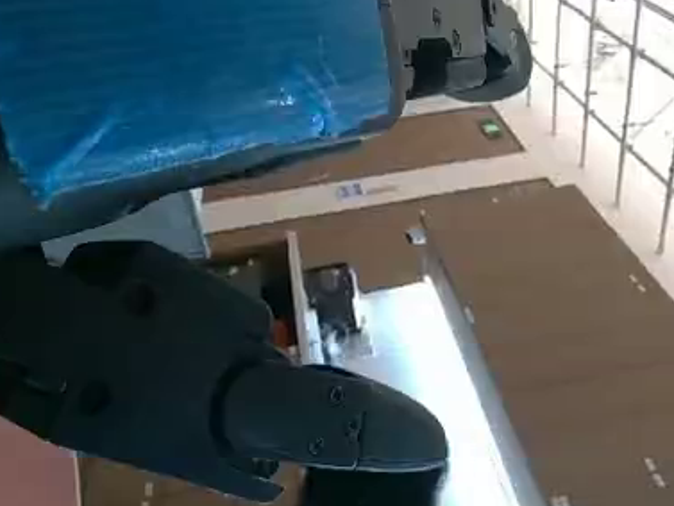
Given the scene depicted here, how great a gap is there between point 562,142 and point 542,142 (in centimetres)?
13.3

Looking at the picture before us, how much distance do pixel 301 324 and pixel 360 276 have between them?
610mm

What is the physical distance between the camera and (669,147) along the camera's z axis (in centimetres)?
376.2

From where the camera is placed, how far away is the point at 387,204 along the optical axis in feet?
13.910

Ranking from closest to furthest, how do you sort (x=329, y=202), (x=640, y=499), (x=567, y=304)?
1. (x=640, y=499)
2. (x=567, y=304)
3. (x=329, y=202)

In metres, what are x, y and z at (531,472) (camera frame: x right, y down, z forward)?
(0.689, 0.780, 2.389)

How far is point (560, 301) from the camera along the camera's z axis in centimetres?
312.7

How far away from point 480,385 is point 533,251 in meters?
0.864

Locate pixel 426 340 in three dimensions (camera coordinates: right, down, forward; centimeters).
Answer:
(42.9, 41.9, 331.0)

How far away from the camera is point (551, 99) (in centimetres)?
489.3

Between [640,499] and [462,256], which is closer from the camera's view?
[640,499]

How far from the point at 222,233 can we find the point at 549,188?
1.888 meters

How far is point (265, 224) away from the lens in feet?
13.821

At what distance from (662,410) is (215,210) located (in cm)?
284.9

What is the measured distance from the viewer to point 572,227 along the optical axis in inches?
141.81

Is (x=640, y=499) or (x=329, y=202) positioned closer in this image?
(x=640, y=499)

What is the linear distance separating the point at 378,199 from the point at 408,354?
131.5cm

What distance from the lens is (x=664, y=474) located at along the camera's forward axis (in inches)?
90.36

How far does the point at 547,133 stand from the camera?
189.24 inches

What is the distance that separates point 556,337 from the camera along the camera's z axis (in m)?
2.939

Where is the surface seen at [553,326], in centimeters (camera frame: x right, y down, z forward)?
(95.2, 32.2, 299.5)

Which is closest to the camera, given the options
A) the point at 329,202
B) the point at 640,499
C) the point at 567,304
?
the point at 640,499
